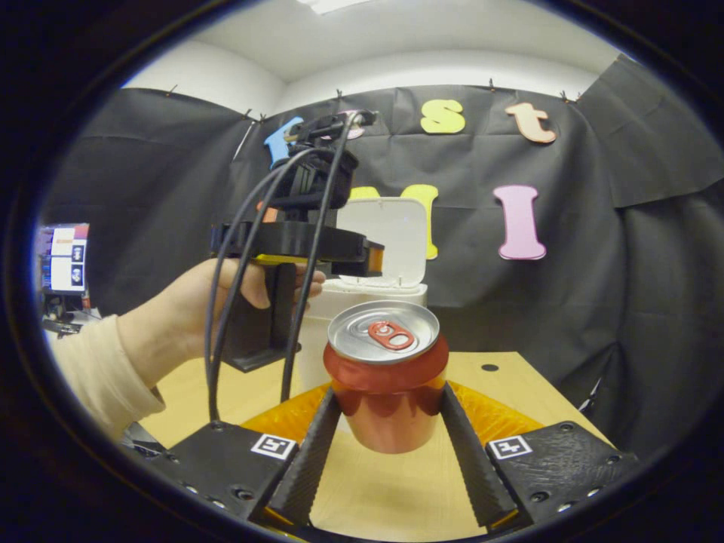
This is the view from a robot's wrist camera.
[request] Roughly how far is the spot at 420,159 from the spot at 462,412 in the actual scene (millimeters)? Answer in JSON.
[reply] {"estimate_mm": 951}
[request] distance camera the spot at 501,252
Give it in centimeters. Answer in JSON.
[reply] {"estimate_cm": 68.5}
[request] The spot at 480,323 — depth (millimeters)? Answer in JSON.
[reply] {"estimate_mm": 720}
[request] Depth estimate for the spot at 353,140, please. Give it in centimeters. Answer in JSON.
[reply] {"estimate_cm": 93.2}
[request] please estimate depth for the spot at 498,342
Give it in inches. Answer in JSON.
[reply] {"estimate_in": 27.5}
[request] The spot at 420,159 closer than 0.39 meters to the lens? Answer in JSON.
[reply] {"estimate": false}
